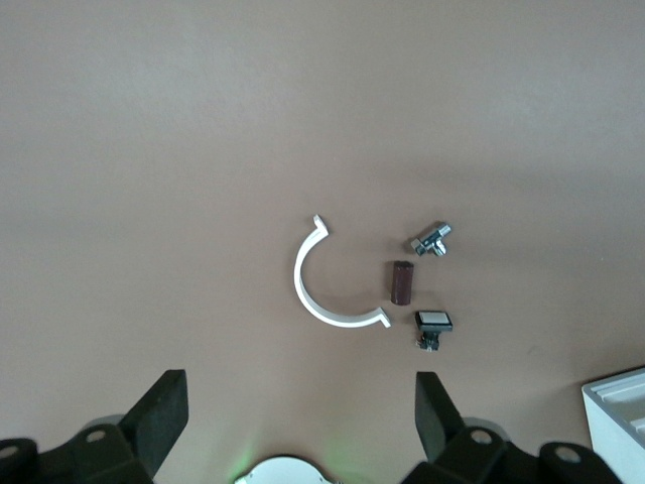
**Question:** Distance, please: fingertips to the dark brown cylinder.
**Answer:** ~16.5 inches

